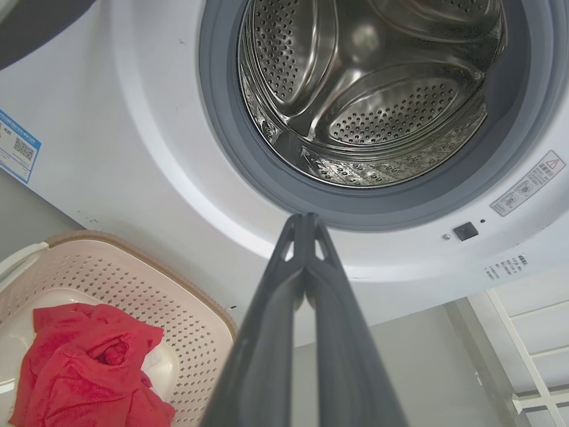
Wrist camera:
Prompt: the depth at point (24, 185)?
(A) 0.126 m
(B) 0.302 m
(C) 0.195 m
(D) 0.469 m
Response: (D)

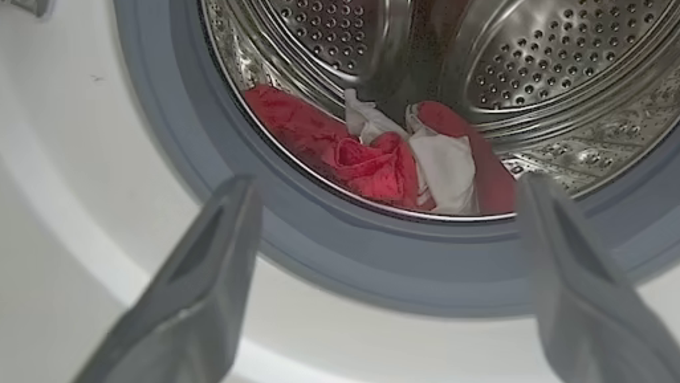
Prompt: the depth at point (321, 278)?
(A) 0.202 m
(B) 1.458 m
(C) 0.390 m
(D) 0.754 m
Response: (C)

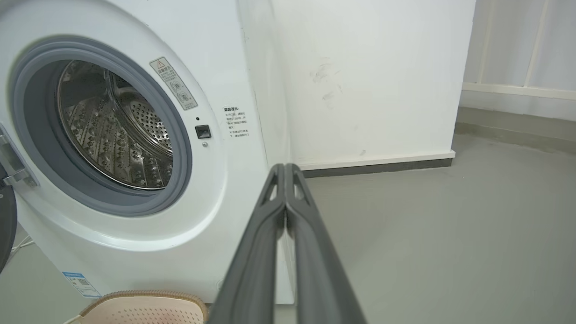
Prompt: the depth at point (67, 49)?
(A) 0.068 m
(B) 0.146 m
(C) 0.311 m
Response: (C)

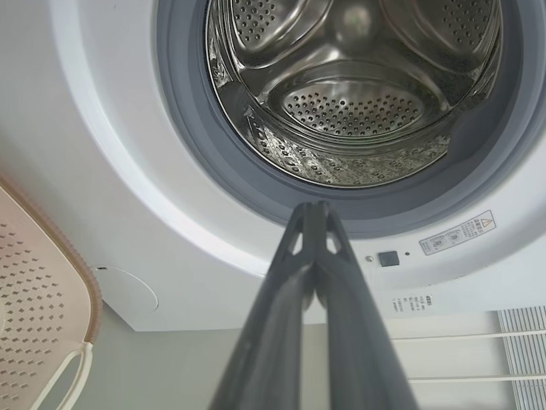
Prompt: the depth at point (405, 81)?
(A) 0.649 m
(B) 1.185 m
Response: (A)

